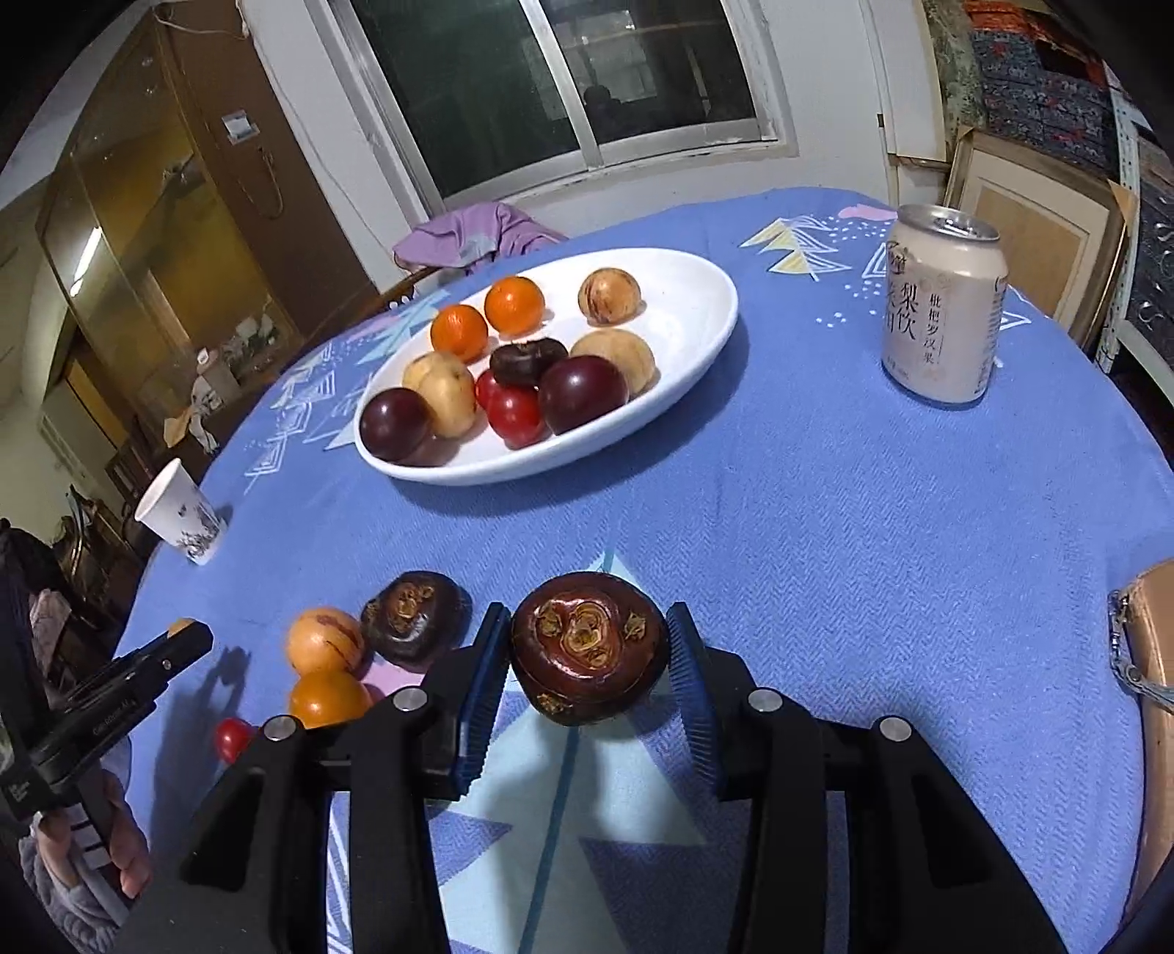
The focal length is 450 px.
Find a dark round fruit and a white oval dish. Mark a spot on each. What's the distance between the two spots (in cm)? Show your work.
Dark round fruit: pixel (580, 389), depth ≈ 18.8 cm
White oval dish: pixel (687, 319), depth ≈ 26.9 cm
Gap in the image plane ≈ 9.6 cm
Depth gap = 26.9 - 18.8 = 8.1 cm
Distance = √(gap in the image plane² + depth gap²) = √(9.6² + 8.1²) = 12.6 cm
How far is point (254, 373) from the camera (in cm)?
103.2
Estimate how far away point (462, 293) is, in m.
0.457
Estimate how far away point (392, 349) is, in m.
0.429
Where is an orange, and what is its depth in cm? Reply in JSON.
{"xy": [458, 332], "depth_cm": 30.7}
